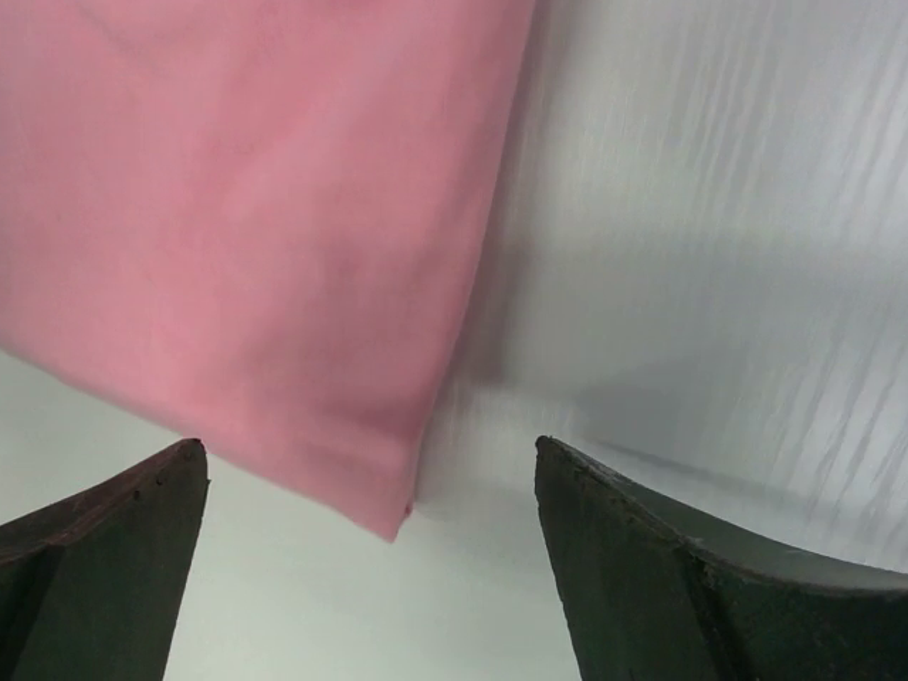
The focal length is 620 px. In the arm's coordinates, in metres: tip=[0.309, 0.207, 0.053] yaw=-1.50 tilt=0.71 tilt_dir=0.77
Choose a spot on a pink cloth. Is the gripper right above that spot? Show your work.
Pink cloth: pixel (203, 166)
Where the gripper would land: (420, 415)
Gap right in the picture ≈ -0.070 m
Gap up in the picture ≈ 0.067 m
Picture right, in the arm's axes = (cos(yaw), sin(yaw)) = (cos(-1.50), sin(-1.50)) = (0.071, -0.997)
Picture up, in the arm's axes = (-sin(yaw), cos(yaw)) = (0.997, 0.071)
Move = gap right × picture right + gap up × picture up = -0.070 × (0.071, -0.997) + 0.067 × (0.997, 0.071) = (0.062, 0.075) m
New position = tip + move = (0.309, 0.207) + (0.062, 0.075) = (0.371, 0.282) m
Length of the move = √(0.062² + 0.075²) = 0.097 m
Lined up (within 0.02 m)? 0.097 ≥ 0.02, so no
